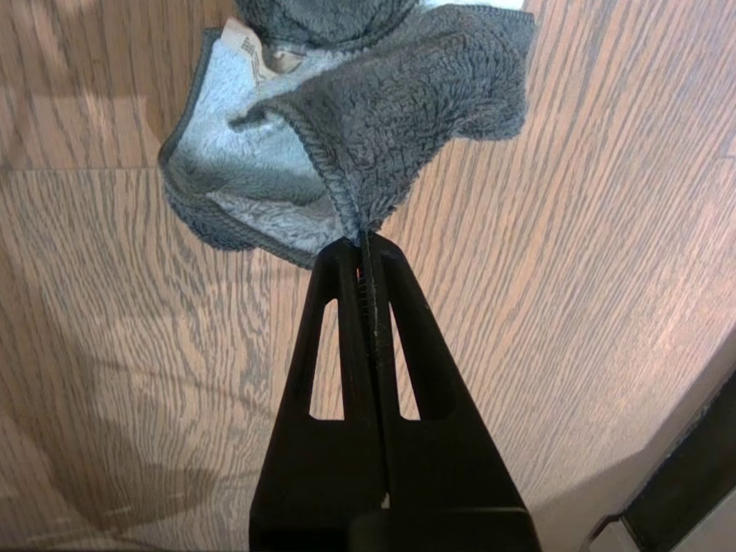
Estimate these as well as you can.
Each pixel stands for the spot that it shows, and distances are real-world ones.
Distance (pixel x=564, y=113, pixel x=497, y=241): 8.0 centimetres
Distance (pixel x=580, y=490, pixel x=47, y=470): 48.6 centimetres
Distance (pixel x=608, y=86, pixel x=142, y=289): 26.8 centimetres
